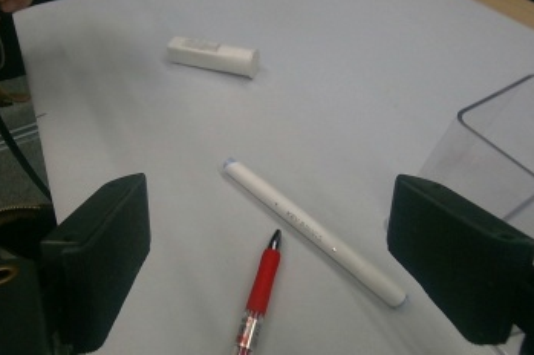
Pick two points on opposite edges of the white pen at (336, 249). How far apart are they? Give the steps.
Actual size ~ 14.1 cm
Endpoints: (227, 161), (402, 302)
Apparent size = sqrt((402 - 227)**2 + (302 - 161)**2) = 225 px
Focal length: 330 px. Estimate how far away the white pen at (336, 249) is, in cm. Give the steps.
Distance from the camera = focal length * actual size / apparent size = 330 * 14.1 / 225 = 20.7 cm
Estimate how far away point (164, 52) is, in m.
0.350
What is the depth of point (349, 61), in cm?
33.6
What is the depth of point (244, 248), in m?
0.217
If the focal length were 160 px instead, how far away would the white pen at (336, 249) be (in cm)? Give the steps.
Distance from the camera = focal length * actual size / apparent size = 160 * 14.1 / 225 = 10.0 cm
